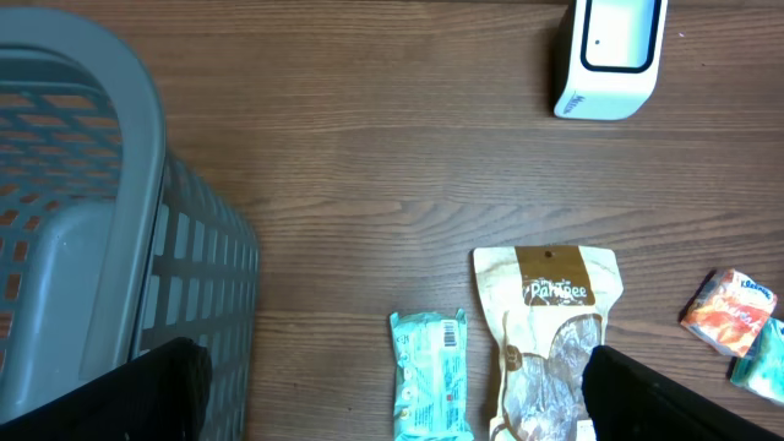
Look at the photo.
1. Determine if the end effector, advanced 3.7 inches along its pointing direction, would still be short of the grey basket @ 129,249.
No
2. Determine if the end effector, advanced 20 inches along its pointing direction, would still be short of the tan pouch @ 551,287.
No
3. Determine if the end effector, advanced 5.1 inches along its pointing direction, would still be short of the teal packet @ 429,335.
Yes
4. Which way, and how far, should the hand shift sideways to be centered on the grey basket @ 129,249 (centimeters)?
8.7 centimeters left
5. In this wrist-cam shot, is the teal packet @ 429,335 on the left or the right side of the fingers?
Right
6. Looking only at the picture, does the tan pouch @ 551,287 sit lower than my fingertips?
No
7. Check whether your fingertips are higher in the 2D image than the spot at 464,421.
Yes
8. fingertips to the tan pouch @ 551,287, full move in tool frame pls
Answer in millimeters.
155 millimeters right; 157 millimeters down; 252 millimeters forward
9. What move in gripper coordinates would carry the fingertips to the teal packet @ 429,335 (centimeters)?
3.5 centimeters right; 20.2 centimeters down; 23.5 centimeters forward
